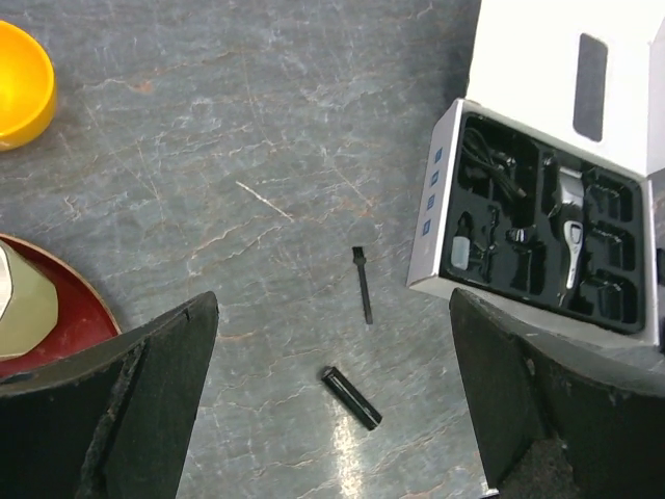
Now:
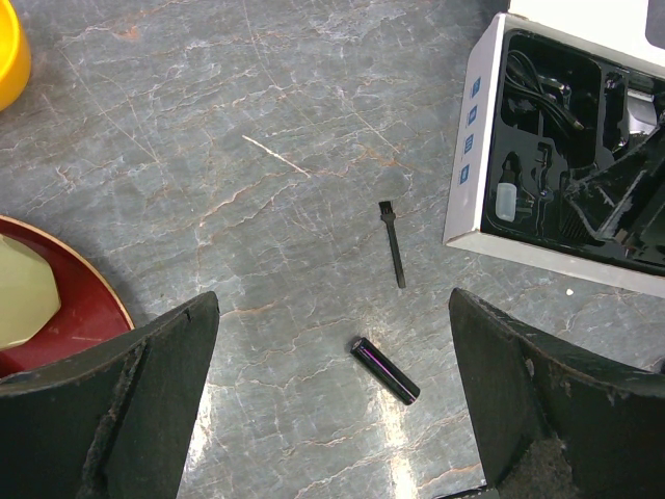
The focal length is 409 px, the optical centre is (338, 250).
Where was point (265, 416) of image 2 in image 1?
[239, 437]
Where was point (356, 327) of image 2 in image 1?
[327, 358]
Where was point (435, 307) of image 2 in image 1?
[398, 342]
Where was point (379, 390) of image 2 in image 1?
[345, 416]
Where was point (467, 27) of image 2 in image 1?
[432, 105]
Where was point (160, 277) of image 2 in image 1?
[152, 302]
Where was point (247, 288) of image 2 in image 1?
[231, 317]
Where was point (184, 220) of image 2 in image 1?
[178, 252]
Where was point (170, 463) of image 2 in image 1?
on the gripper
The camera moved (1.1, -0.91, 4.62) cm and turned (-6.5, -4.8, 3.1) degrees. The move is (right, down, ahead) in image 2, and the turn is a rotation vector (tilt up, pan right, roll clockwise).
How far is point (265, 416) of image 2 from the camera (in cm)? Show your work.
Same point in image 1: (239, 437)
Lens distortion: small
With the camera's turn undone = (239, 437) rotated by (6.5, 4.8, -3.1) degrees = (287, 385)
Parallax in y = 385 - 416 = -31 px
Pixels from centre = 385 - 250 = 135 px
Depth = (focal length · move down - pixels from centre · move ahead) / parallax = (409 · (-0.91) - 135 · 4.62) / (-31) = (-372.19 - 623.7) / (-31) = -995.89 / (-31) = 32.1 cm
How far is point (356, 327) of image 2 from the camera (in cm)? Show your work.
Same point in image 1: (327, 358)
Lens distortion: small
With the camera's turn undone = (327, 358) rotated by (6.5, 4.8, -3.1) degrees = (366, 309)
Parallax in y = 309 - 327 = -18 px
Pixels from centre = 309 - 250 = 59 px
Depth = (focal length · move down - pixels from centre · move ahead) / parallax = (409 · (-0.91) - 59 · 4.62) / (-18) = (-372.19 - 272.58) / (-18) = -644.77 / (-18) = 35.8 cm
